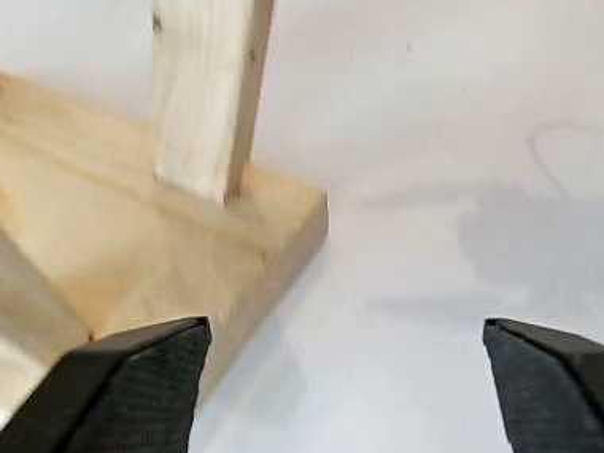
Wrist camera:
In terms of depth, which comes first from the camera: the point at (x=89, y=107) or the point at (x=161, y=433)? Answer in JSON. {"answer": "point at (x=161, y=433)"}
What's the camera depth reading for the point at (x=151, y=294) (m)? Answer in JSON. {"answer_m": 0.170}
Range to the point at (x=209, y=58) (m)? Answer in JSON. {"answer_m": 0.175}
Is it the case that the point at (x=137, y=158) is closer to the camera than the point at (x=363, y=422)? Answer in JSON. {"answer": false}
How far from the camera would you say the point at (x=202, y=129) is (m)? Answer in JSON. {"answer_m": 0.191}
